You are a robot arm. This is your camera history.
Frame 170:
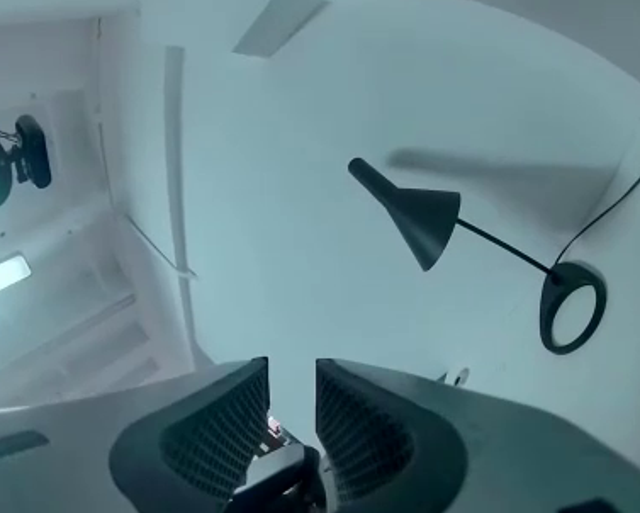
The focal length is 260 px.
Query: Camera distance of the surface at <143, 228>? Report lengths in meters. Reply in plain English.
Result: Its depth is about 1.46 m.
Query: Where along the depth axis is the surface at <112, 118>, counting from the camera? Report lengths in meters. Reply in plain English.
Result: The camera is 1.08 m from the surface at <112, 118>.
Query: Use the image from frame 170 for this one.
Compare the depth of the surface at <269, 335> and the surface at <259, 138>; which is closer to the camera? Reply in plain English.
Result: The surface at <259, 138> is closest.
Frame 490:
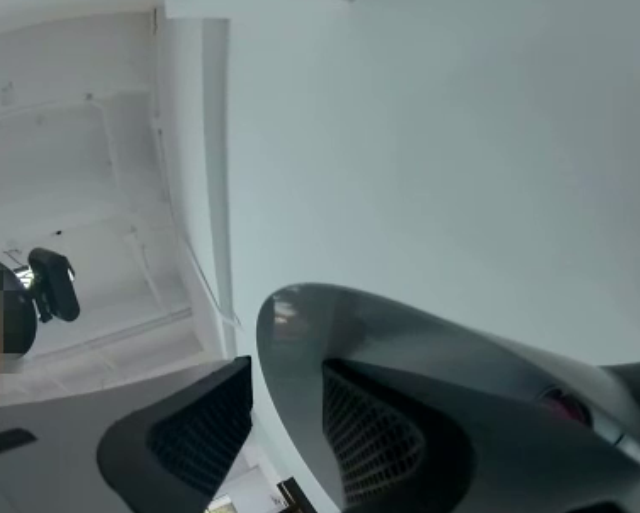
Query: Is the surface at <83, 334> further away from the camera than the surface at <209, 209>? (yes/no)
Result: Yes.
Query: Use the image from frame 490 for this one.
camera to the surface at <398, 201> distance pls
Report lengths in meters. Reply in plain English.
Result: About 0.30 m.
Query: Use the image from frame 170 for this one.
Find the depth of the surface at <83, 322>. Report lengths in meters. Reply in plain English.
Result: It's 2.18 m away.
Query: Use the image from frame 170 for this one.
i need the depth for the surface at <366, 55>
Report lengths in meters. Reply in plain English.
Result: Approximately 0.46 m.
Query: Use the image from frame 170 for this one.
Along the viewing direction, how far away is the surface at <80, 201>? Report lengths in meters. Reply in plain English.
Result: The camera is 1.46 m from the surface at <80, 201>.
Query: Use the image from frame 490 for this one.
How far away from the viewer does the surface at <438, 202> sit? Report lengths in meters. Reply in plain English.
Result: About 0.26 m from the camera.
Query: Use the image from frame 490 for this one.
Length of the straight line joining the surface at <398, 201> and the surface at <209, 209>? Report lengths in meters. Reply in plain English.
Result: roughly 0.71 m
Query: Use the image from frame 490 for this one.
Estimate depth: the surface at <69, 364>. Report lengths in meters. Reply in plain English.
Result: Its depth is about 2.19 m.
